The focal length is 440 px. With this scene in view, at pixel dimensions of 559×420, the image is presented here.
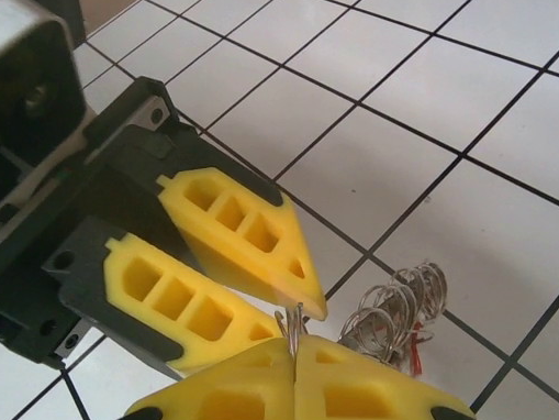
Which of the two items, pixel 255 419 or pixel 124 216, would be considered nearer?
pixel 255 419

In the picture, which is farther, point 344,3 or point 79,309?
point 344,3

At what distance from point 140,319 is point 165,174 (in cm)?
4.7

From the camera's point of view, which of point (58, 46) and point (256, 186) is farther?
point (256, 186)

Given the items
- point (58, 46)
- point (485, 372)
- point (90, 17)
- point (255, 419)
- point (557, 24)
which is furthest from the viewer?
point (90, 17)

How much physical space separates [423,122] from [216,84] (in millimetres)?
210

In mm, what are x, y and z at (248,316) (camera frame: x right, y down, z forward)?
(-9, 30, 123)

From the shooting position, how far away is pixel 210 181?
0.468 ft

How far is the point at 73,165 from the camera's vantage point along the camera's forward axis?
147 mm

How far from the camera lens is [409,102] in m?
0.345

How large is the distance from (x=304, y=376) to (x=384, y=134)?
0.286 metres

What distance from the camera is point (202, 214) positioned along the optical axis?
0.450ft

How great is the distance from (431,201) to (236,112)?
0.649 ft

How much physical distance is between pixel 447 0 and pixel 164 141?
0.365 metres

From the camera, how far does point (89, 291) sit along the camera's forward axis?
0.120m

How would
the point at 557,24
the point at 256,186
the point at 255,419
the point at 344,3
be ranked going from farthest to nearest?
the point at 344,3
the point at 557,24
the point at 256,186
the point at 255,419

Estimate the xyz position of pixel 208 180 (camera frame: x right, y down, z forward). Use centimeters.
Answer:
(-2.3, -1.0, 14.3)

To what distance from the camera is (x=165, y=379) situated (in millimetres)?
277

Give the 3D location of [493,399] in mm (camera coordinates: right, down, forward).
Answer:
(109, 96, 219)

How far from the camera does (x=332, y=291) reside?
277 millimetres

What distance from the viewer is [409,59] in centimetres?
37.1

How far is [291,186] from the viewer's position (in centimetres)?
33.3

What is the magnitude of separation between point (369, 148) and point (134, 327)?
9.91 inches
